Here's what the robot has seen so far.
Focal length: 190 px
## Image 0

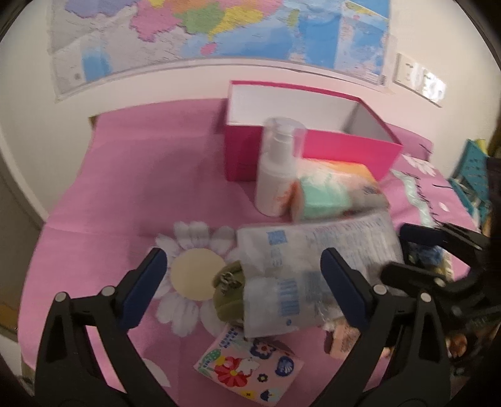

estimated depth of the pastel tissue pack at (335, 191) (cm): 19.5
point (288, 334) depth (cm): 14.3
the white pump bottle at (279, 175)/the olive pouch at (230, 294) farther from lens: white pump bottle
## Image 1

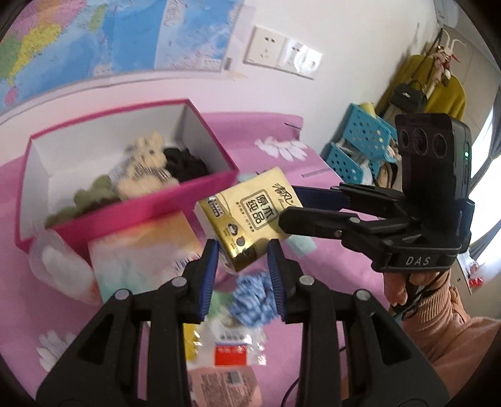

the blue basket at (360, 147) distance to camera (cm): 70.1
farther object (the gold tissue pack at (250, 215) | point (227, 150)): point (227, 150)
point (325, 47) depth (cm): 36.6
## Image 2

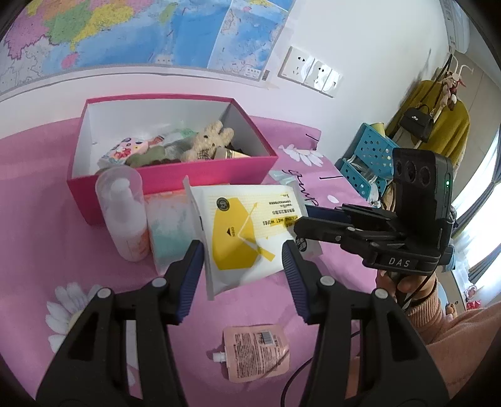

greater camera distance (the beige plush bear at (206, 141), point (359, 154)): point (359, 154)
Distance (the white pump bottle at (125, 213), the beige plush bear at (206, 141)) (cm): 16.6
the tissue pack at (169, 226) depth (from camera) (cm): 18.6
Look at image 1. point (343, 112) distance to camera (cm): 68.0
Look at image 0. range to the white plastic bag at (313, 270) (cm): 11.6
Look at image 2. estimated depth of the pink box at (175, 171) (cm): 20.2
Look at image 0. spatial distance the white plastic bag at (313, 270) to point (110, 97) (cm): 55.2
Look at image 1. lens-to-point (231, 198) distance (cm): 13.0
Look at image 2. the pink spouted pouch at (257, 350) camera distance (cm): 16.0
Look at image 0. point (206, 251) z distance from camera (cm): 20.1
